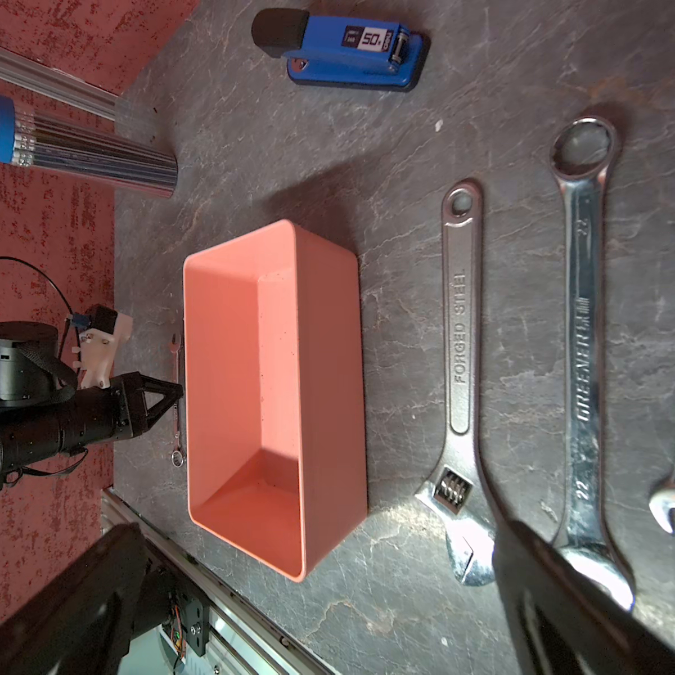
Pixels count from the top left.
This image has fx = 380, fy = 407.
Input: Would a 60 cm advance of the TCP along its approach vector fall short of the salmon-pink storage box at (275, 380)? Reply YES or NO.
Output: NO.
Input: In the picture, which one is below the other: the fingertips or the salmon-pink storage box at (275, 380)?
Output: The fingertips.
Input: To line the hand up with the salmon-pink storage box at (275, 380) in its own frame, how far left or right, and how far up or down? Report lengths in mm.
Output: Left 41 mm, down 132 mm.
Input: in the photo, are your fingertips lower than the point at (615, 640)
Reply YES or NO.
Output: NO.
